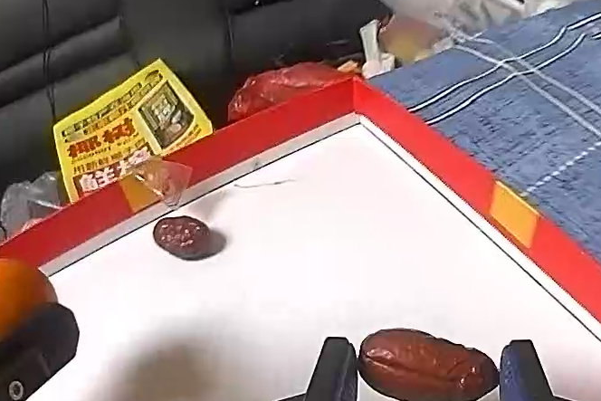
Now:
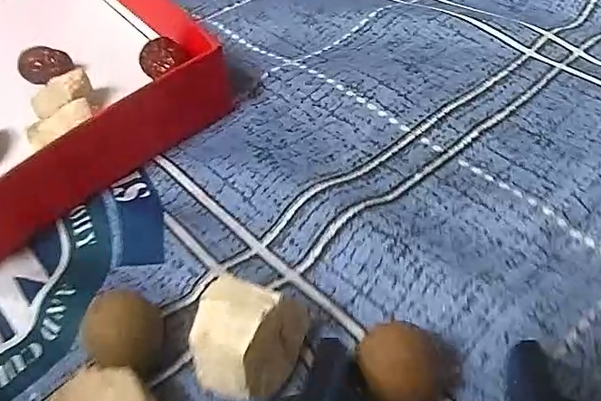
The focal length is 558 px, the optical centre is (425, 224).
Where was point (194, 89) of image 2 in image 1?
out of view
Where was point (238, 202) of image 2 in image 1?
out of view
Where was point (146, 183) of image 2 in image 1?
out of view
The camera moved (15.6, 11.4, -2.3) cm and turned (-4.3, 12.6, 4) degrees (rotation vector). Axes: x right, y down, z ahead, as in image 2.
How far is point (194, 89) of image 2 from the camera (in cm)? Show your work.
In image 1: out of view, so can't triangulate
Depth ≈ 18.7 cm
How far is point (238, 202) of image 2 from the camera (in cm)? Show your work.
In image 1: out of view, so can't triangulate
Depth ≈ 17.4 cm
